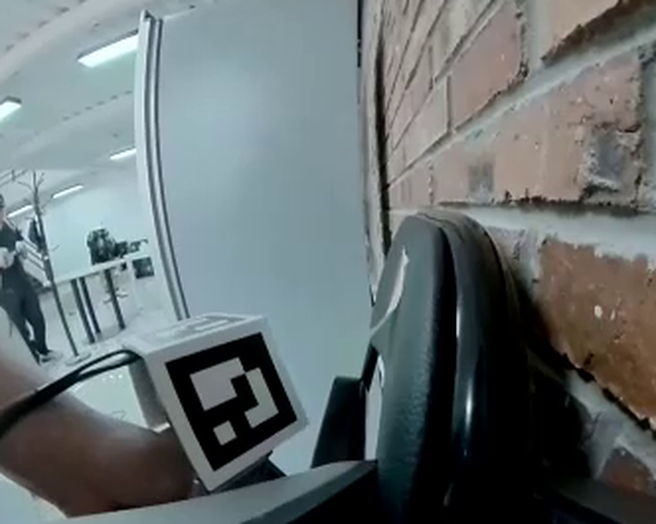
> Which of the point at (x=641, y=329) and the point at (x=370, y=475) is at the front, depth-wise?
the point at (x=641, y=329)
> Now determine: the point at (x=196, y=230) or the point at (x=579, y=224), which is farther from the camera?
the point at (x=196, y=230)
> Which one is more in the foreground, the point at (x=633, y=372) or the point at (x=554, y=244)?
the point at (x=633, y=372)
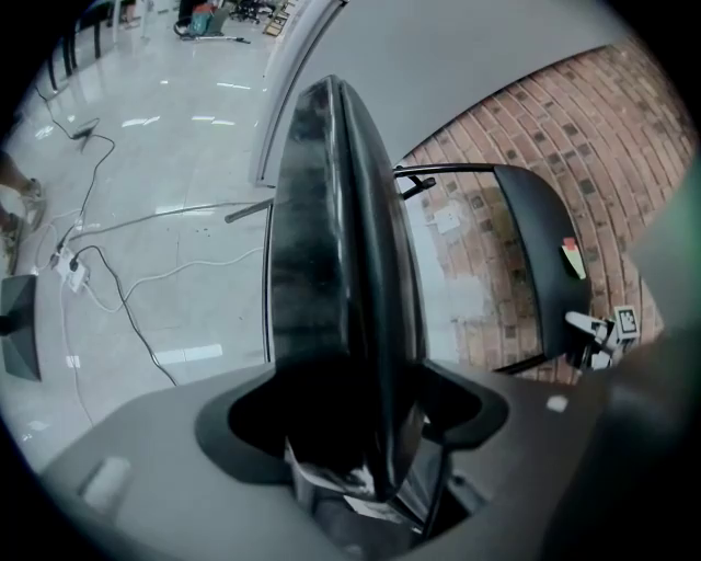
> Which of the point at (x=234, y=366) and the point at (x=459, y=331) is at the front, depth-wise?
the point at (x=234, y=366)
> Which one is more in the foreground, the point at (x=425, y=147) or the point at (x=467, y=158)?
the point at (x=467, y=158)
